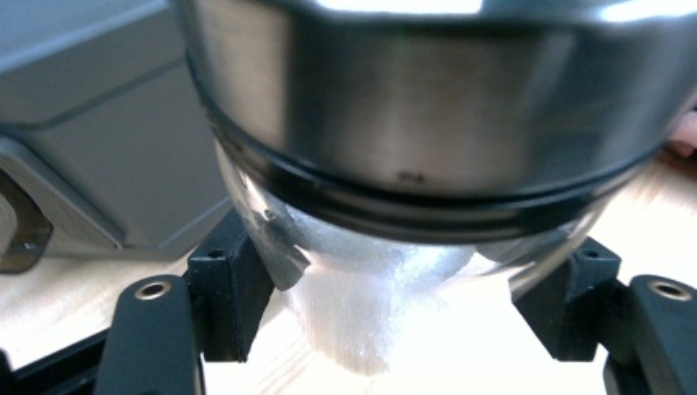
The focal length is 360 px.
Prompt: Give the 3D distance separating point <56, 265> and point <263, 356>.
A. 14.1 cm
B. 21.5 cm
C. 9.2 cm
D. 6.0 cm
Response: A. 14.1 cm

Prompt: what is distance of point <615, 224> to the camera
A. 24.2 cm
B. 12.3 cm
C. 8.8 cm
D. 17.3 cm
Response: A. 24.2 cm

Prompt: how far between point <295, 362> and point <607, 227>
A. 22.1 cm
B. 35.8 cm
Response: A. 22.1 cm

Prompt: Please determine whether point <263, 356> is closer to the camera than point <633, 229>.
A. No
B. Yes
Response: B. Yes

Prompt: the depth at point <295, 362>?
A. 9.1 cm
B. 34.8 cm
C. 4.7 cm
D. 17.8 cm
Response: D. 17.8 cm

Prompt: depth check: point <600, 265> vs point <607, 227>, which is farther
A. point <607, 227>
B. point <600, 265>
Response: A. point <607, 227>

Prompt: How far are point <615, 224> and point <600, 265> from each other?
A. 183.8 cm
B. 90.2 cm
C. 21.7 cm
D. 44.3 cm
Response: C. 21.7 cm

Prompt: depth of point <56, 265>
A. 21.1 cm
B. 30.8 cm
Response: A. 21.1 cm

